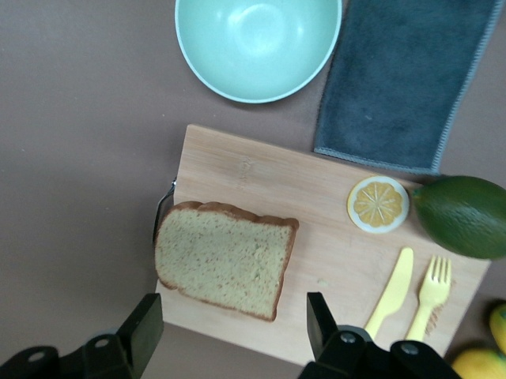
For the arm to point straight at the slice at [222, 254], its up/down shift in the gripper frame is 26 mm down.
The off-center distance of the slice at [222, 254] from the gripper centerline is 22 mm to the left.
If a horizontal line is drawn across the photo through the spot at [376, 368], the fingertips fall above it.
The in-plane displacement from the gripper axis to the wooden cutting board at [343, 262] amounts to 106 mm to the right and 34 mm down.
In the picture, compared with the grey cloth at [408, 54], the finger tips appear lower.
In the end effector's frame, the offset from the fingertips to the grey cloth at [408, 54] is 152 mm to the right, 169 mm up and 131 mm forward.
